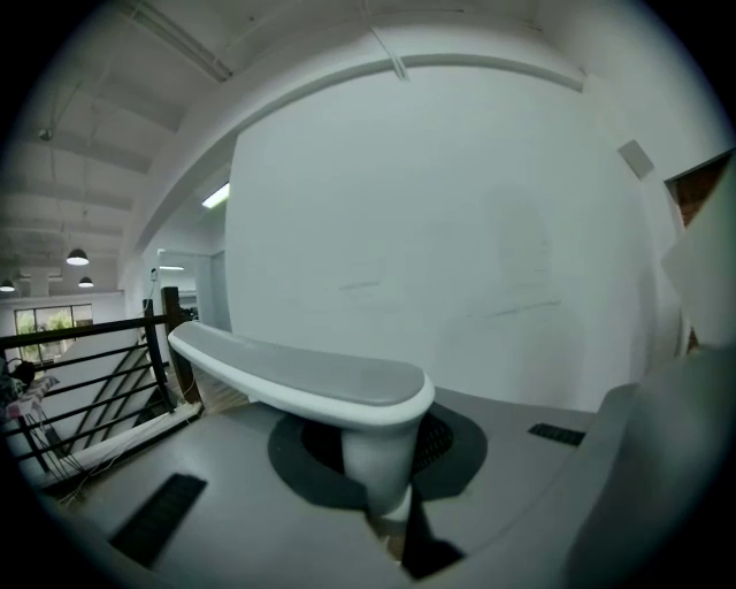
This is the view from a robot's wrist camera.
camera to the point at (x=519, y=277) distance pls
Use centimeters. 45.4 cm
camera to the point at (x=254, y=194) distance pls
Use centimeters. 66.5 cm
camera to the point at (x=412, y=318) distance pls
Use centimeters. 53.6 cm
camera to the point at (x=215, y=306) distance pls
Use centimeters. 329.6 cm
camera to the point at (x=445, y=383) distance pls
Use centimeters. 51.4 cm
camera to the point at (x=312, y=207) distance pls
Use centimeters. 59.9 cm
